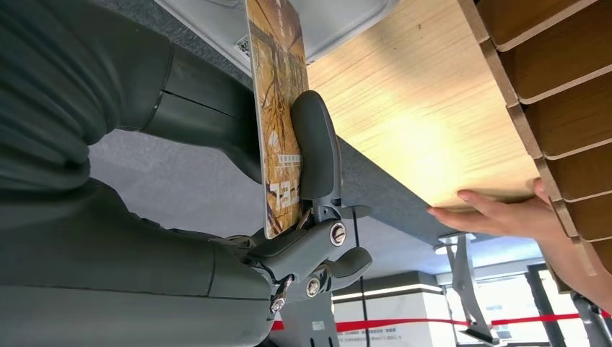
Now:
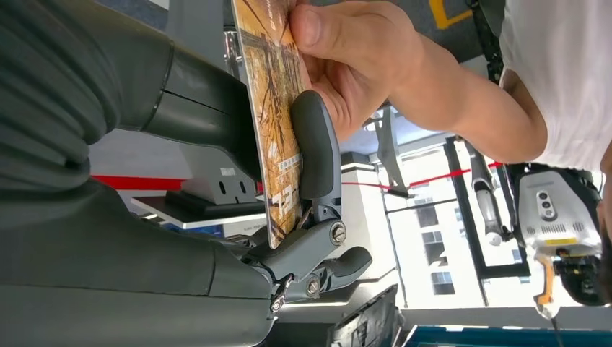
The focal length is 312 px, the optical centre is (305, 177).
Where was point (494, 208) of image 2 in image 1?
out of view
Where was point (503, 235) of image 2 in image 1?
out of view
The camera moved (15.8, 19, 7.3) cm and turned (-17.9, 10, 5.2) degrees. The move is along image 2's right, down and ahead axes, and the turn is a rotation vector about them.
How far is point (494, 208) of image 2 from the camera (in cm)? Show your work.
Match in image 1: out of view, so can't triangulate
Estimated depth ~ 169.5 cm
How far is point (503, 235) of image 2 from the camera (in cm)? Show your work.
Match in image 1: out of view, so can't triangulate
Estimated depth ~ 166.9 cm
